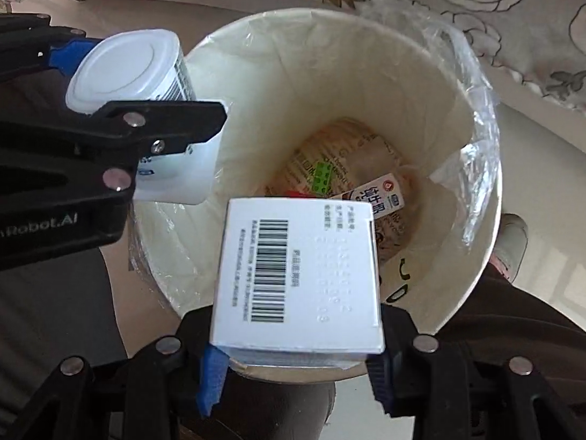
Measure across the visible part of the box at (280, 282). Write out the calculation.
True size ≈ 4.1 cm
Endpoints: (217, 282), (378, 282)
Size in pixels = 378 − 217 = 161 px
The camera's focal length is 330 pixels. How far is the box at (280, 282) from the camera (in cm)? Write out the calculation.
Depth = focal length × true size ÷ size in pixels = 330 × 4.1 ÷ 161 = 8.4 cm
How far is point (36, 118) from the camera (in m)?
0.062
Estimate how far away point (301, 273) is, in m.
0.083
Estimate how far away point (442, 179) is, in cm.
15.1
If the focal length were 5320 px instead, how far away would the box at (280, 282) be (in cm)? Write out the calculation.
Depth = focal length × true size ÷ size in pixels = 5320 × 4.1 ÷ 161 = 135.5 cm
